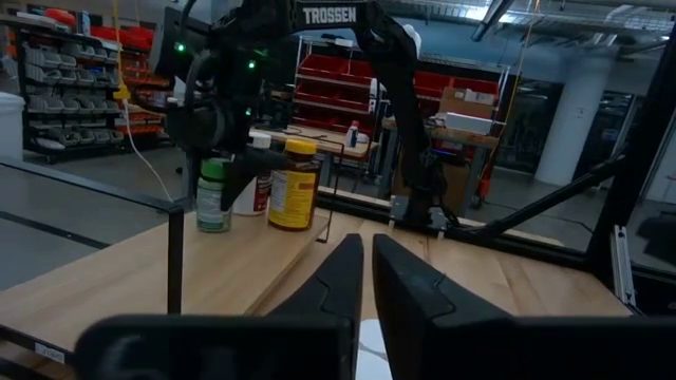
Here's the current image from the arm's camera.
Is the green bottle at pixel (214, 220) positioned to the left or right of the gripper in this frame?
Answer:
Left, I think.
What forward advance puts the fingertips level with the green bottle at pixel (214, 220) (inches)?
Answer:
13.4 in.
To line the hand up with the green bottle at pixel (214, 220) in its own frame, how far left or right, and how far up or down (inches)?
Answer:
Move 7.4 in left and 5.6 in down.
